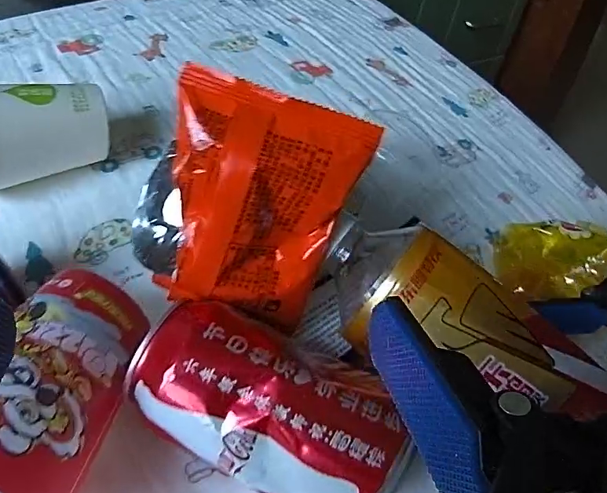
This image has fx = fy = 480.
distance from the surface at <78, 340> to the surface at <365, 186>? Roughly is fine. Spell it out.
two hundred twenty-six millimetres
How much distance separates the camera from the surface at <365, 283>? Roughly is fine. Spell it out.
one hundred ninety-eight millimetres
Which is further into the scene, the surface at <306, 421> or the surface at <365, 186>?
the surface at <365, 186>
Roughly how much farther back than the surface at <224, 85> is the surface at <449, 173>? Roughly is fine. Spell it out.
one hundred ninety-one millimetres
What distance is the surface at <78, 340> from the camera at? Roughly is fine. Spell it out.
one hundred sixty-eight millimetres
